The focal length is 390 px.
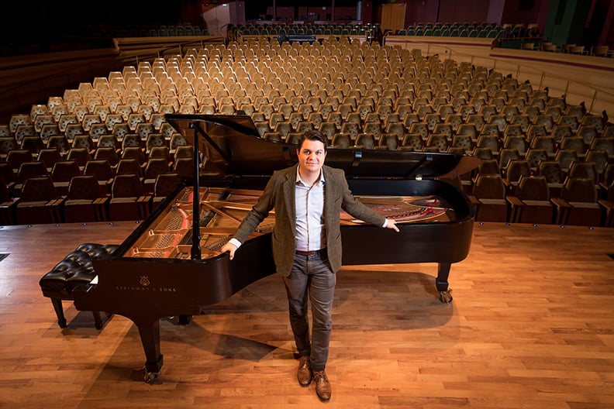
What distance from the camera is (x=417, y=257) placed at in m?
2.12

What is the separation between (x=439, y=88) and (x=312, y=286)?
20.7 ft

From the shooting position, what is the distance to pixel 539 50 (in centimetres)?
890

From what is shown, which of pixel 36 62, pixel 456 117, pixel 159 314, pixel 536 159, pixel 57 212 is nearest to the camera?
pixel 159 314

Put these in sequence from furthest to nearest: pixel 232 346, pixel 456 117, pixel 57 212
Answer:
pixel 456 117 > pixel 57 212 > pixel 232 346

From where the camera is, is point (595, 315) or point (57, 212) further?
point (57, 212)

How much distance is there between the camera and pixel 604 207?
11.6 feet

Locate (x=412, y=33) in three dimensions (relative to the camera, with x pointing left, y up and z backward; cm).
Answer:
(-396, 639, -1448)

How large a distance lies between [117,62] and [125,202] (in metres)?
8.19

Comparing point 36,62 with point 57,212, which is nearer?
point 57,212

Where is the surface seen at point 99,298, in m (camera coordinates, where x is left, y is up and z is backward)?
(0.91, -0.41, -1.70)

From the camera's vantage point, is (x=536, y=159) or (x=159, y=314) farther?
(x=536, y=159)

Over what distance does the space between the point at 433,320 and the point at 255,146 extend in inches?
61.9

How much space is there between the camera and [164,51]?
12.1m

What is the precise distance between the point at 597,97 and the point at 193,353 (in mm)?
7749

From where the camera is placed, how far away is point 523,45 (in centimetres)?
933

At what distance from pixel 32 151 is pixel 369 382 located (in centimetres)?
488

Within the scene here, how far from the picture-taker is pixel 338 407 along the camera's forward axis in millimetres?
1824

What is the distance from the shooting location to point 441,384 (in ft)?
6.40

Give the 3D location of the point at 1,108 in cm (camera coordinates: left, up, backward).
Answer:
(506, 160, -643)

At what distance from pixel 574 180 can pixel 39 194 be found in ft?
16.4

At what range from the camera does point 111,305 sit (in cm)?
171

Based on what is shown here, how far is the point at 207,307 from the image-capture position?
252cm
